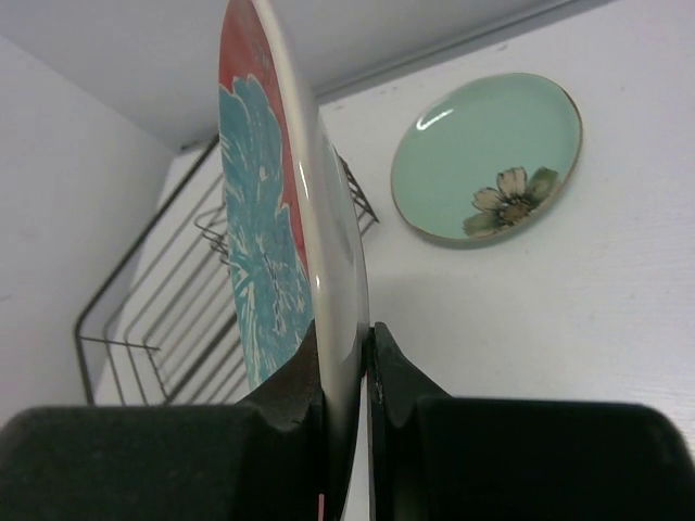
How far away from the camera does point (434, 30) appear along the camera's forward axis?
22.95 inches

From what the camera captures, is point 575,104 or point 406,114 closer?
point 575,104

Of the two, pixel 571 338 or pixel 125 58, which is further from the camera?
pixel 125 58

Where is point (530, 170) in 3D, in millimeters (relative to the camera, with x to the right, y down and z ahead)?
(171, -89, 408)

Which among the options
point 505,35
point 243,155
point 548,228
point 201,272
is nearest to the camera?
point 243,155

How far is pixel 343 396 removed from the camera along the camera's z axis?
0.093 metres

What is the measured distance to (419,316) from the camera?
42.3cm

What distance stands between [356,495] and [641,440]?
0.408 meters

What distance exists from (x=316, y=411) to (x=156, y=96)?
869mm

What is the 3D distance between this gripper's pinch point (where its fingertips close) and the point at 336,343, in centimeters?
5.1

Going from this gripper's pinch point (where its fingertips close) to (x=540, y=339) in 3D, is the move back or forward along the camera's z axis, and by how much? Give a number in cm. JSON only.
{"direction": "forward", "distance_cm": 20.5}

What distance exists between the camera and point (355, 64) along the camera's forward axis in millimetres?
654

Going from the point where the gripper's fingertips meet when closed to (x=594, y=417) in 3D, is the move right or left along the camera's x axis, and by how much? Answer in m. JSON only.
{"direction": "right", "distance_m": 0.021}

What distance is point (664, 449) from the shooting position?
0.107 feet

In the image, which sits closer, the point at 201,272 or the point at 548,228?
the point at 548,228

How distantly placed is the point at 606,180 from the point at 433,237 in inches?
6.43

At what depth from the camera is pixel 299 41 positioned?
2.081ft

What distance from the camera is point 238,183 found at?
0.244 metres

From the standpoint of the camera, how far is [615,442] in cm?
3.2

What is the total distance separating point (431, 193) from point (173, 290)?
1.446 feet

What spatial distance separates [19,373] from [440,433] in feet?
2.881

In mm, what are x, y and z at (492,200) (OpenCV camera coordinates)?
(137, -62, 419)

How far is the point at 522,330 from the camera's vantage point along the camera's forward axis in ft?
1.194

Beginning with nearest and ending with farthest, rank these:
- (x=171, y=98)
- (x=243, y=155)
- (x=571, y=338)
(x=243, y=155), (x=571, y=338), (x=171, y=98)

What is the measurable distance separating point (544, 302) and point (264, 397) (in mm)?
335

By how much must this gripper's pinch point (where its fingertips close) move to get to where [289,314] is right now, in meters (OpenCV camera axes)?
(-0.029, 0.002, 0.060)

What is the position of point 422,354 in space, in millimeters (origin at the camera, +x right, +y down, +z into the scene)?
(67, 87, 405)
